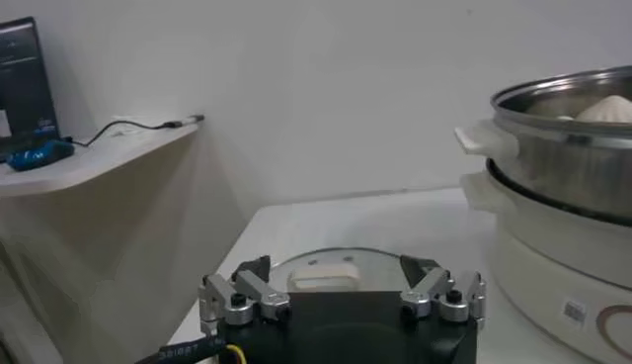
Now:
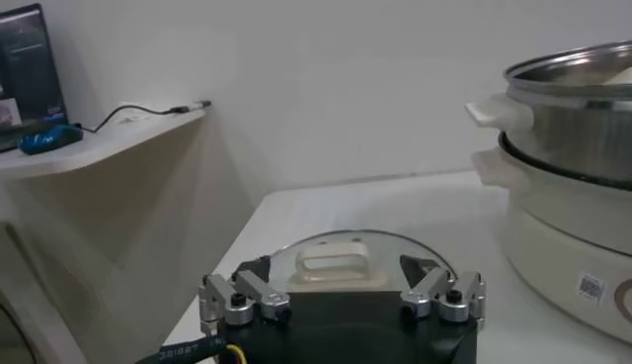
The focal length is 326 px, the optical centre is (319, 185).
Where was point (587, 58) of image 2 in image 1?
[569, 85]
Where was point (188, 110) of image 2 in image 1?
[181, 124]
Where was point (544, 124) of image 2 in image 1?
[529, 153]
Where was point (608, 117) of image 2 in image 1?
[588, 151]
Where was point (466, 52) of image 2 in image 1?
[456, 72]
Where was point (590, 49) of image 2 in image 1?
[572, 76]
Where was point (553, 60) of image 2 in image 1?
[538, 86]
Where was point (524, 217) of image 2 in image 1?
[511, 240]
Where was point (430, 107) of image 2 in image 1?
[420, 124]
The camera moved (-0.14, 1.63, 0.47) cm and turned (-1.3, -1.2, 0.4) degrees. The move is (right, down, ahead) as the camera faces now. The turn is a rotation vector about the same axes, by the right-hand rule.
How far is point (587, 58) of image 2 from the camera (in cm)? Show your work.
In image 1: (569, 85)
Lens distortion: small
With the camera's turn undone = (569, 85) rotated by (1.3, 1.2, -0.4) degrees = (581, 73)
Parallax in y = 73 - 58 = 15 px
Pixels from centre = 73 - 185 = -112 px
Depth = (focal length * move down - pixels from centre * move ahead) / parallax = (326 * 1.63 - (-112) * 0.47) / 15 = (531.38 - (-52.64)) / 15 = 584.02 / 15 = 38.9 cm
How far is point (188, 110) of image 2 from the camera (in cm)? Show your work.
In image 1: (181, 124)
Lens distortion: small
With the camera's turn undone = (181, 124) rotated by (1.3, 1.2, -0.4) degrees = (188, 118)
Parallax in y = 118 - 110 = 8 px, too small to triangulate
Depth by eye: about 64.4 cm
